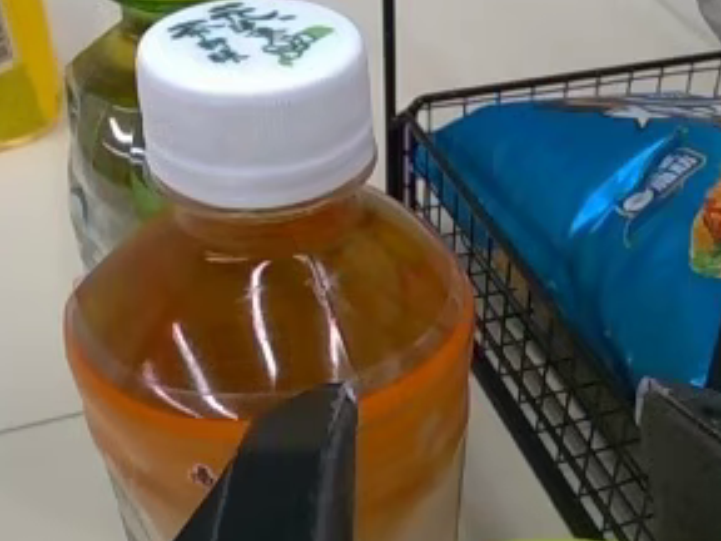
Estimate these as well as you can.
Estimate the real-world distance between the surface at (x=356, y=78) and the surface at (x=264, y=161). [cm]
Roughly 1.6 centimetres.

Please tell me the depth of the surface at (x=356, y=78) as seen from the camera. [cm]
Roughly 12.8 centimetres.

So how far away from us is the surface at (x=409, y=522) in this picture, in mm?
Roughly 152 millimetres.

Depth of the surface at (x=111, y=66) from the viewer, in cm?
Roughly 19.6 centimetres.

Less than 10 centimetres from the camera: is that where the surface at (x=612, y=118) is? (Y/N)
N.

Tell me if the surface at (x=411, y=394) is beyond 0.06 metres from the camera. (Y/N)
Y.

